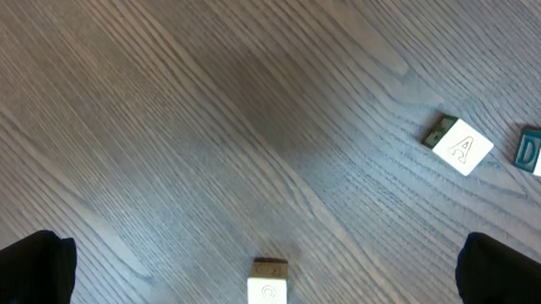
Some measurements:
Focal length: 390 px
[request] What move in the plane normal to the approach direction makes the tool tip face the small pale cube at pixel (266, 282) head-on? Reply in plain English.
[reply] The horizontal and vertical correction to target the small pale cube at pixel (266, 282) is 1.3 cm right and 17.6 cm down.
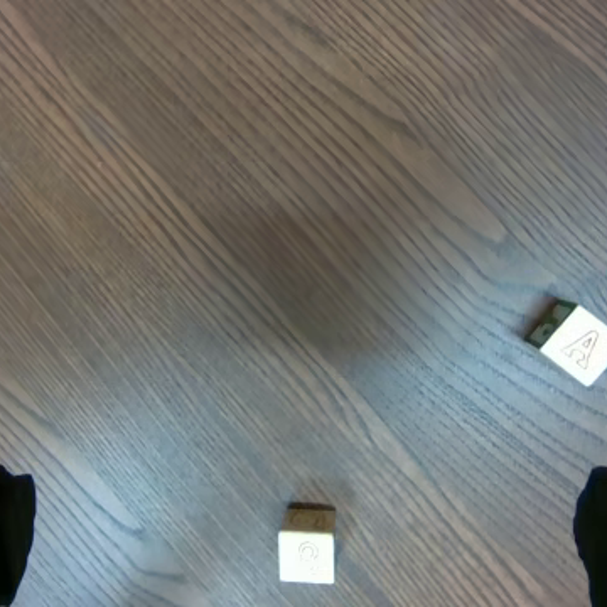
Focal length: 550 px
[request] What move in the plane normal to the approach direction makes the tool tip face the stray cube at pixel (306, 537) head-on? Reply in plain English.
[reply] The horizontal and vertical correction to target the stray cube at pixel (306, 537) is 1.3 cm right and 17.5 cm down.
